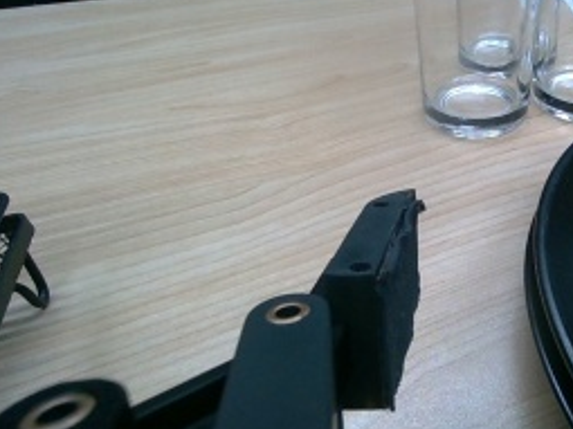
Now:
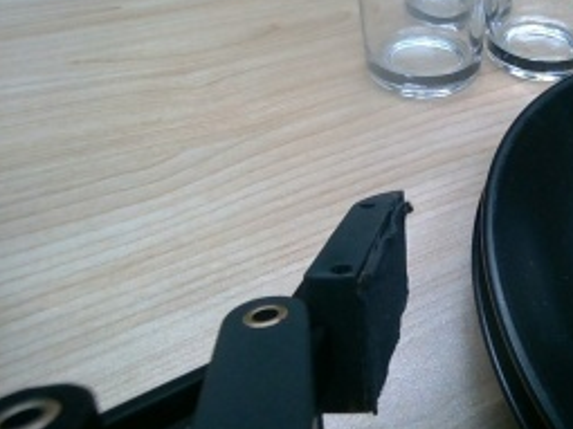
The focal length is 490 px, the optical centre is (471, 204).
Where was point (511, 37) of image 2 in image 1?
[556, 83]
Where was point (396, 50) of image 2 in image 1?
[450, 96]
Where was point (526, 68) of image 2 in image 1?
[570, 111]
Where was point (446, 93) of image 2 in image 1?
[495, 133]
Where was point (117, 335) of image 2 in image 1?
[206, 340]
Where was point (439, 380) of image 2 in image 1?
[493, 391]
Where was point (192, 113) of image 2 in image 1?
[269, 151]
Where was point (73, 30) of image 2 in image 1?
[169, 82]
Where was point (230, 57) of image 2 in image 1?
[301, 103]
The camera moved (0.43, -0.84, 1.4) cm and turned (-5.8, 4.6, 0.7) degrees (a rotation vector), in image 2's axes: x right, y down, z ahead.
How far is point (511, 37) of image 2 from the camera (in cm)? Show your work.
Match in image 1: (556, 83)
Lens distortion: small
With the camera's turn undone = (556, 83) rotated by (5.8, -4.6, -0.7) degrees = (516, 30)
Shift in y = 30 − 37 = -7 px, too small to triangulate
Depth ≈ 23.7 cm
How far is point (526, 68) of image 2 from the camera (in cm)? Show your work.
Match in image 1: (570, 111)
Lens distortion: small
With the camera's turn undone = (570, 111) rotated by (5.8, -4.6, -0.7) degrees = (530, 59)
Shift in y = 59 − 68 = -9 px, too small to triangulate
Depth ≈ 24.4 cm
